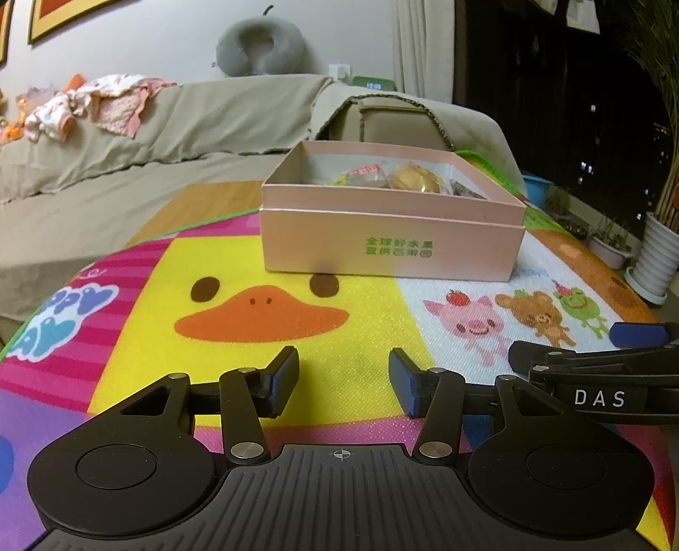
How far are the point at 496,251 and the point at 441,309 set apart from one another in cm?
6.9

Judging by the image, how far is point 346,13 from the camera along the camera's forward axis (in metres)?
0.972

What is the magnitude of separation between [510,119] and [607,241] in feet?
6.128

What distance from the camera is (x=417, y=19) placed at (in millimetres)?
700

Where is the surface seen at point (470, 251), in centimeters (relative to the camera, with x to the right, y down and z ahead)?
(9.9, -1.8, 22.9)

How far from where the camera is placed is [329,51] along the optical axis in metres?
1.056

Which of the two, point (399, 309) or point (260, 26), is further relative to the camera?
point (260, 26)

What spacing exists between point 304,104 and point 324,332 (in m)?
0.968

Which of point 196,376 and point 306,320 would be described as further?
point 306,320

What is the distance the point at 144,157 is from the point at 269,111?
471mm

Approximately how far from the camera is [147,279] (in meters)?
0.223

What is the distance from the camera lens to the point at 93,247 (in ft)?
1.580

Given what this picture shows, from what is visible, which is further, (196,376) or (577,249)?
(577,249)

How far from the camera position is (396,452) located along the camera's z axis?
2.36 inches

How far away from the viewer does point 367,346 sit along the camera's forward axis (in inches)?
7.21

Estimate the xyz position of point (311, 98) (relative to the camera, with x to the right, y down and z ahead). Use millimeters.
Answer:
(-91, -584, 939)

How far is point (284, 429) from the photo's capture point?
0.133 metres

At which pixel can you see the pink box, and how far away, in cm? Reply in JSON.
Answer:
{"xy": [391, 241], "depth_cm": 22.7}
